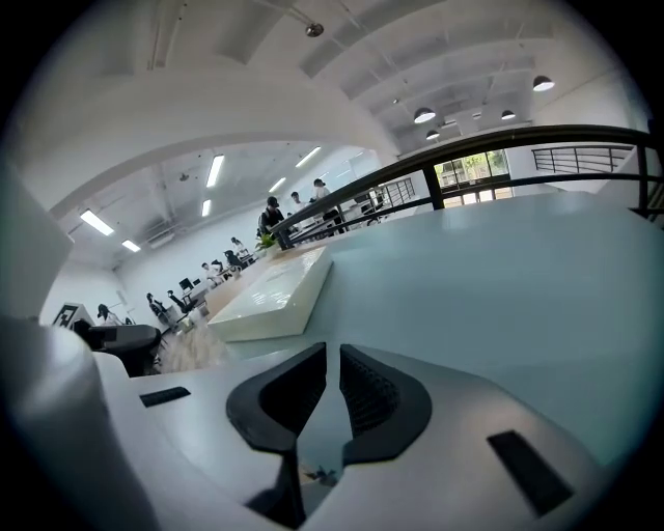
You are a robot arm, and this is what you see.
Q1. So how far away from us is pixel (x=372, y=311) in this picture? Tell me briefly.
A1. Maybe 8.7 inches.

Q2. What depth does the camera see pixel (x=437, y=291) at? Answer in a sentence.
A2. It's roughly 7.7 inches from the lens.

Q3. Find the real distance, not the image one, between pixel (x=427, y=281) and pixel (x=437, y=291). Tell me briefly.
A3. Just about 1.3 inches.

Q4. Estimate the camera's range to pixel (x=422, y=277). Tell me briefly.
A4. Roughly 9.5 inches from the viewpoint.

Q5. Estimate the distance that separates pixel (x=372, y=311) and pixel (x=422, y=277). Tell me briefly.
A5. Approximately 4.1 inches.

